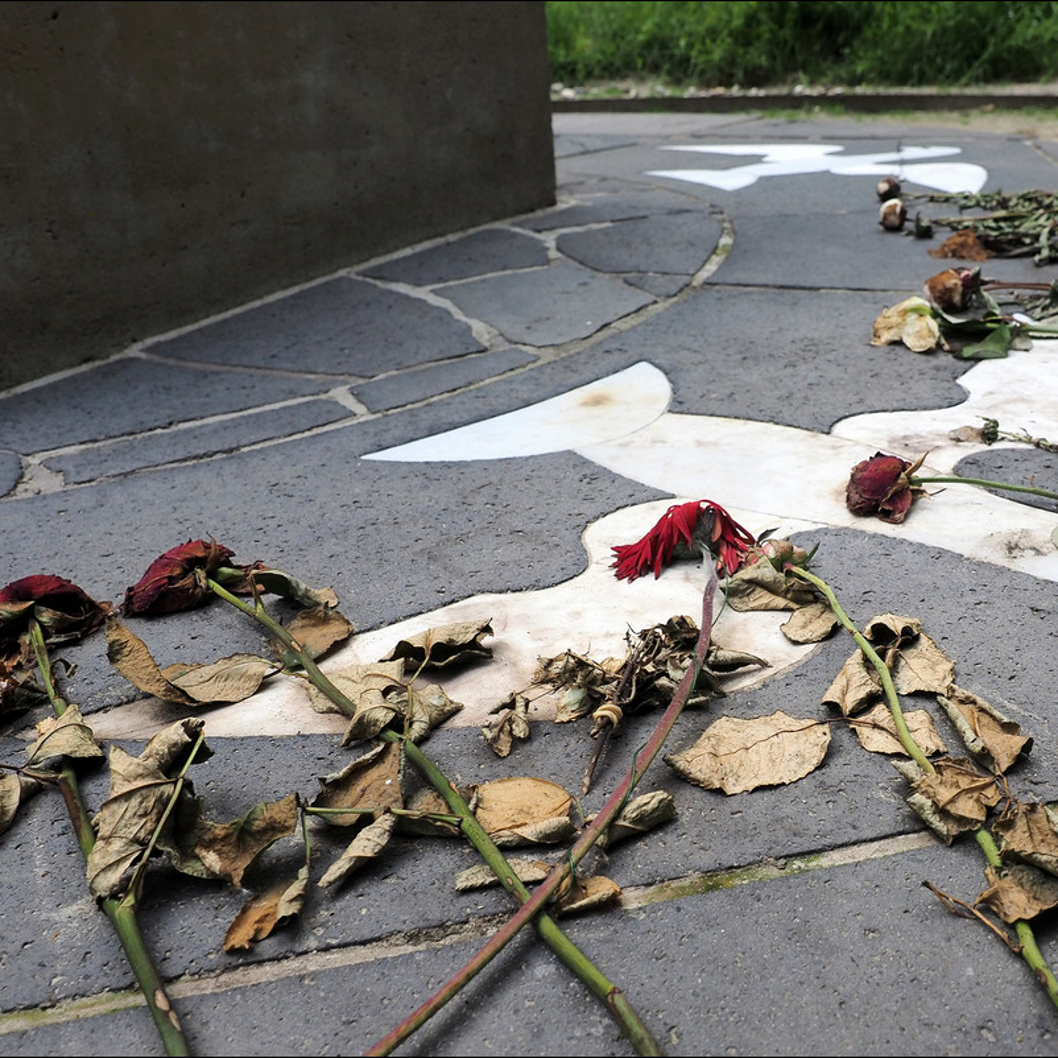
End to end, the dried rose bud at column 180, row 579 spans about 5.1 cm.
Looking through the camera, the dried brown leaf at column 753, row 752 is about 53.7 cm away.
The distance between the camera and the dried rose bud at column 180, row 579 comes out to 62.4 cm.
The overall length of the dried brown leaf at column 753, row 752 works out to 5.7 cm.
